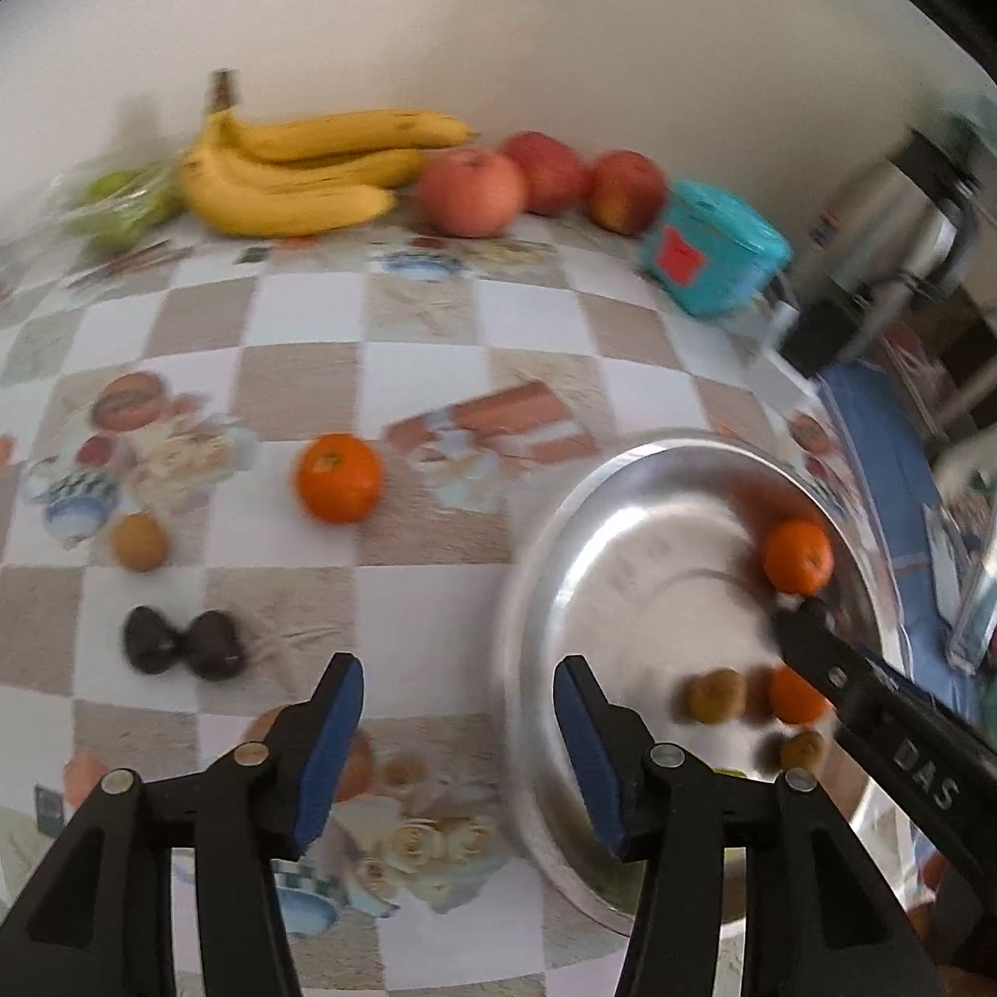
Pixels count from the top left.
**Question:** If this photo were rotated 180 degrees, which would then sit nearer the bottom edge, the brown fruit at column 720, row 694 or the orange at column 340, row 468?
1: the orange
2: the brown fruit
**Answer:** 1

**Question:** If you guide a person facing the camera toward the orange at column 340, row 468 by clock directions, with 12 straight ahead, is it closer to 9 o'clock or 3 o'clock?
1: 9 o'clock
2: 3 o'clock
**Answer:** 2

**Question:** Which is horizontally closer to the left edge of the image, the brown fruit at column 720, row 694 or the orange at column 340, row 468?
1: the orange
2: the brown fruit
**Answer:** 1

